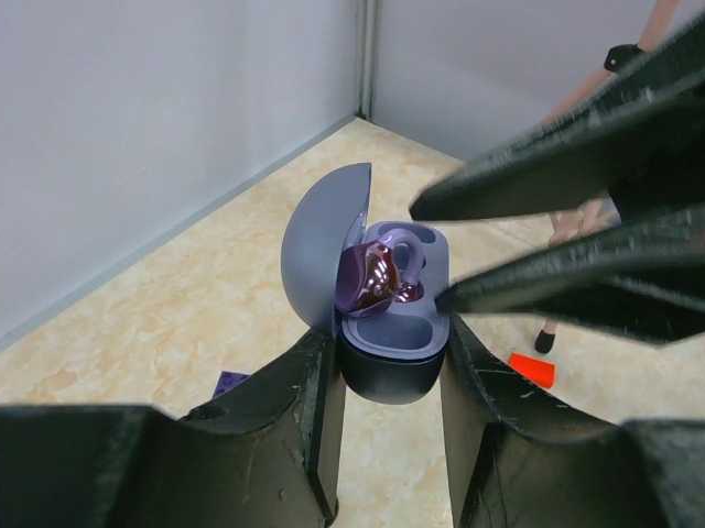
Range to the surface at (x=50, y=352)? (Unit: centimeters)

54.0 cm

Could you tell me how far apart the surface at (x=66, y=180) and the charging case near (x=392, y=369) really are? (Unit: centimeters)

56.0 cm

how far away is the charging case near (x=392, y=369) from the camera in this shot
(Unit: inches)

4.3 in

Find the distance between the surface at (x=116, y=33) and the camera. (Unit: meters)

0.522 m

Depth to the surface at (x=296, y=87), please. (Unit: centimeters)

78.9 cm

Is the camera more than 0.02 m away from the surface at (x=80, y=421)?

Yes

